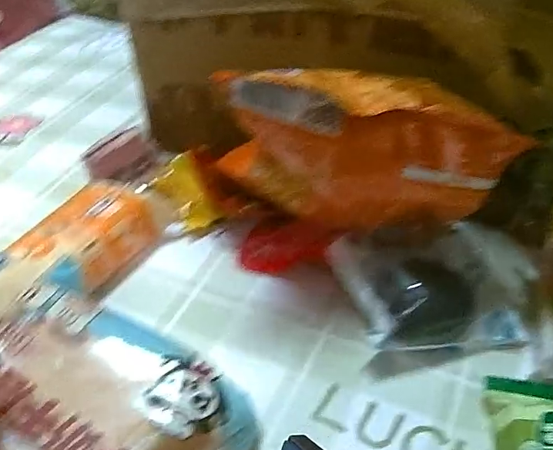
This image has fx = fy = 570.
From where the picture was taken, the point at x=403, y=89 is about 22.2 centimetres away.
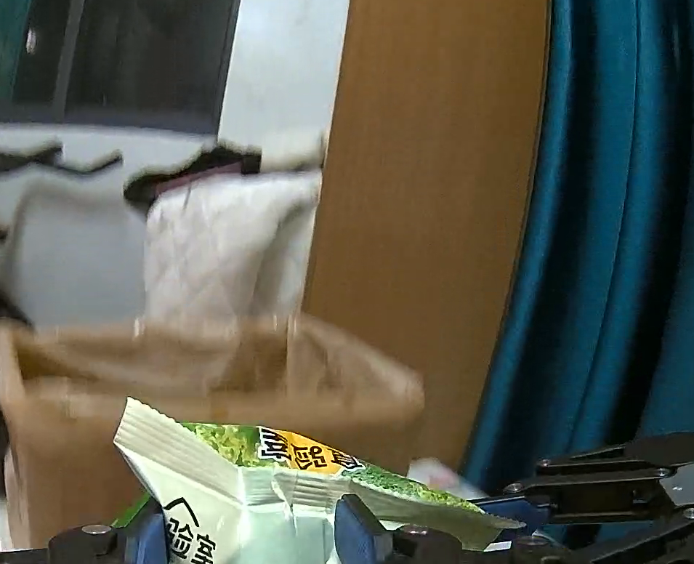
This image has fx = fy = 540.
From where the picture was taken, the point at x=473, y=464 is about 81.3 centimetres away.
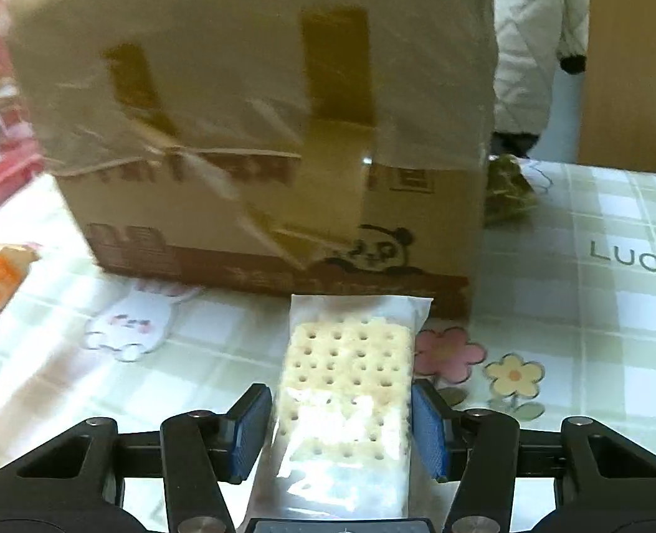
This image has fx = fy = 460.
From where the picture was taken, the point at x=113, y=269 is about 34.8 centimetres away.
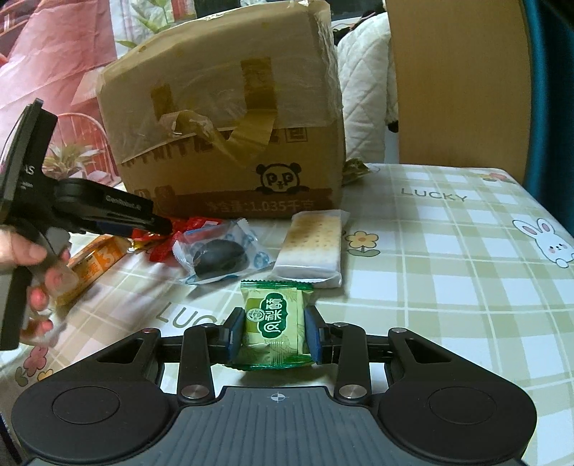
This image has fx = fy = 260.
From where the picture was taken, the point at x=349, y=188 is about 34.3 centimetres away.
